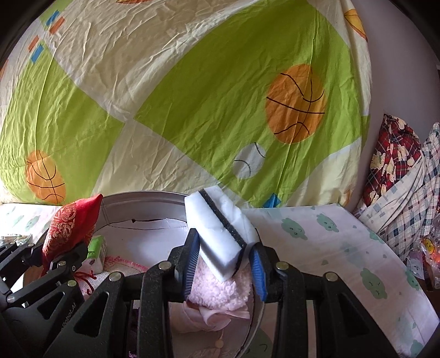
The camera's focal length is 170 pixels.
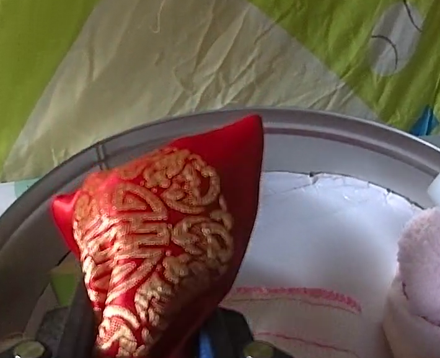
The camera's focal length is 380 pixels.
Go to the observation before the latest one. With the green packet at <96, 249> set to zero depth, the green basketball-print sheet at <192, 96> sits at 8.5 centimeters.
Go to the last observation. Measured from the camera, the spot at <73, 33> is 22.6 centimeters away.
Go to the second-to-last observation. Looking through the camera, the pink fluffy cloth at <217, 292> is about 11.4 centimeters away.
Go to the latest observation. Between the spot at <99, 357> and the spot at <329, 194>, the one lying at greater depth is the spot at <329, 194>.
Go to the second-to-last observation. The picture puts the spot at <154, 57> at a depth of 18.2 centimeters.
